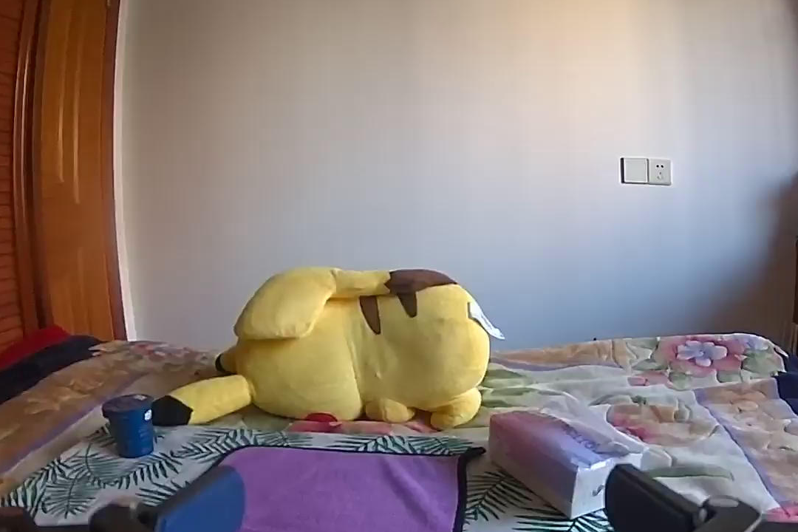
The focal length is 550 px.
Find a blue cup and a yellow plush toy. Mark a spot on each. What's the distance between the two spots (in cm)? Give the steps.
Blue cup: pixel (127, 415), depth ≈ 58.5 cm
Yellow plush toy: pixel (381, 345), depth ≈ 77.6 cm
Gap in the image plane ≈ 30.8 cm
Depth gap = 77.6 - 58.5 = 19.1 cm
Straight-line distance = √(gap in the image plane² + depth gap²) = √(30.8² + 19.1²) = 36.2 cm
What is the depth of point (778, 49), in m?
1.436
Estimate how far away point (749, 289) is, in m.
1.645
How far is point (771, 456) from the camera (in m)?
0.597
